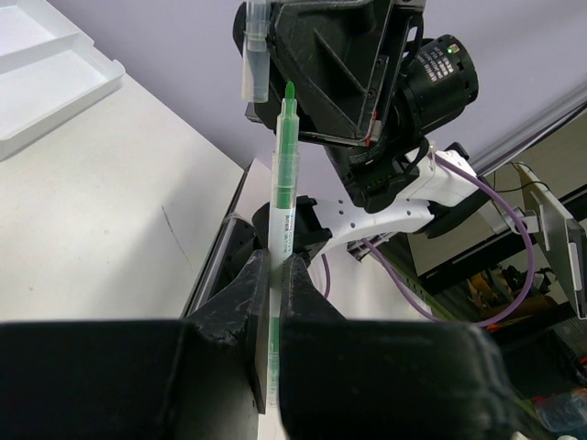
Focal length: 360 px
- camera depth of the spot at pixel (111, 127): 50 cm
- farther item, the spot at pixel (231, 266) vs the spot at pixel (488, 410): the spot at pixel (231, 266)
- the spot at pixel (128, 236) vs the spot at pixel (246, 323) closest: the spot at pixel (246, 323)
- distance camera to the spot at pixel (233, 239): 53 cm
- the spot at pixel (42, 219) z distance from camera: 36 cm
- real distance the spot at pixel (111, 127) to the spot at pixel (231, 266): 26 cm
